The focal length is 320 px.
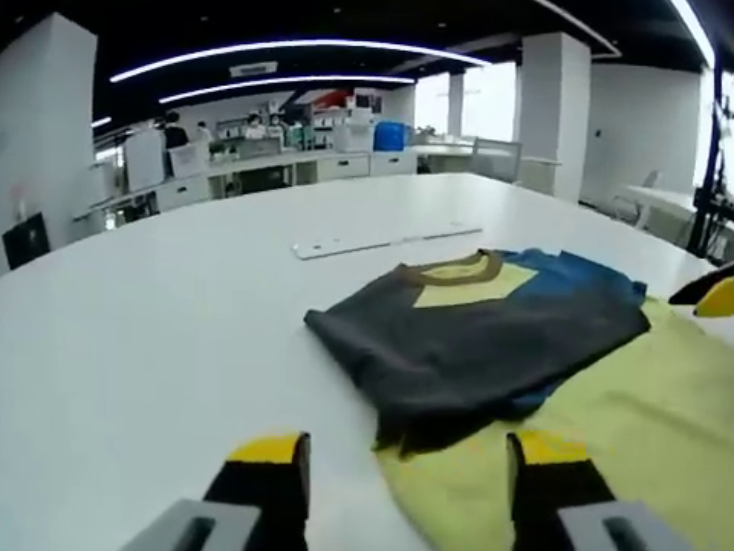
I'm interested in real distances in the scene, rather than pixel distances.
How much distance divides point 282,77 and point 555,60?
5.00 m

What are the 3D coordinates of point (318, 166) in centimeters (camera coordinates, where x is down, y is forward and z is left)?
(-78.7, 222.5, 35.8)

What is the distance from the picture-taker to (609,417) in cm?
15.2

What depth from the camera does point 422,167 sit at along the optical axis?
10.877 feet

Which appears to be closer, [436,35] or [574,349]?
[574,349]

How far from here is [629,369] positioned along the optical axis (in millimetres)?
187

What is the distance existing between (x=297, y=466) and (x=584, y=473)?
85 mm

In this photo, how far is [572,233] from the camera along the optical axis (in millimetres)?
505

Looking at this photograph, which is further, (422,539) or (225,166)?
(225,166)

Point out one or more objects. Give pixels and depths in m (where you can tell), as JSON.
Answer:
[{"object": "white table", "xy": [129, 339], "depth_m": 0.267}, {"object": "folded garment", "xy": [476, 331], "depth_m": 0.247}, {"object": "window", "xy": [490, 101]}, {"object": "yellow template", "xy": [635, 430], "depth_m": 0.136}, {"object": "ruler", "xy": [383, 238], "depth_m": 0.474}]

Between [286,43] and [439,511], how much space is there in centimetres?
543.8

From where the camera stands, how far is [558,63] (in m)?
3.05

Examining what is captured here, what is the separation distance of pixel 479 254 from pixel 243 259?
32.0cm

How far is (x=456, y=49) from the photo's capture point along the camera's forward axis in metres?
4.67

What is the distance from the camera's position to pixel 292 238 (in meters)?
0.50

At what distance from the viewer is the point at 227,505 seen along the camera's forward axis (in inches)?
2.41

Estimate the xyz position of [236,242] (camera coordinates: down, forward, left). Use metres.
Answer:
(-0.058, 0.512, 0.221)
